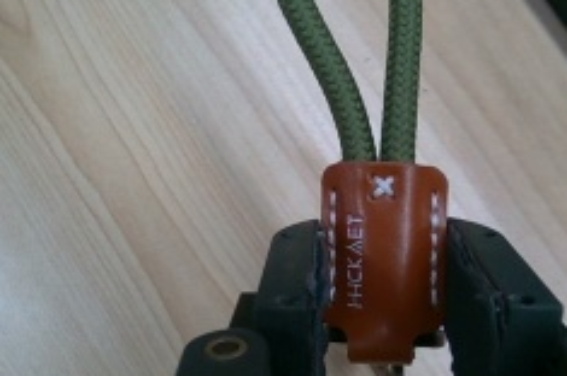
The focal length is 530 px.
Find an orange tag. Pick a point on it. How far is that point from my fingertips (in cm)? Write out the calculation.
Where the fingertips would meet: pixel (380, 263), depth: about 11.2 cm
Orange tag: pixel (384, 196), depth: about 9.2 cm
Ahead = object depth - fingertip depth = 9.2 - 11.2 = -2.0 cm
Right of the fingertips: about -0.1 cm
Down from the fingertips: about -1.3 cm
Distance = sqrt(ahead^2 + right^2 + down^2) = sqrt((-2.0)^2 + (-0.1)^2 + (-1.3)^2) = 2.4 cm
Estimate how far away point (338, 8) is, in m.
0.210
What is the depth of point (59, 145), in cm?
19.6
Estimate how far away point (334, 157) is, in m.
0.202
